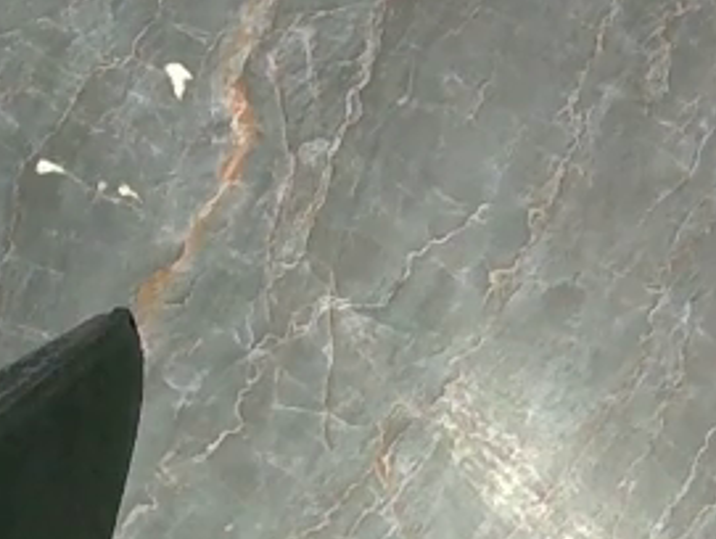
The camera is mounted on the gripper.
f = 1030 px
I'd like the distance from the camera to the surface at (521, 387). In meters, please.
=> 0.329
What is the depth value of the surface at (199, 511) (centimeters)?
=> 32.1
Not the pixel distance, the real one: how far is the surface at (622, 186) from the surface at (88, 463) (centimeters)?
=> 24.1
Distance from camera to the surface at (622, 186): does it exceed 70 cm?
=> No
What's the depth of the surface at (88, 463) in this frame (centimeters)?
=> 13.2
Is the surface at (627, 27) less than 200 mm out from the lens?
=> No
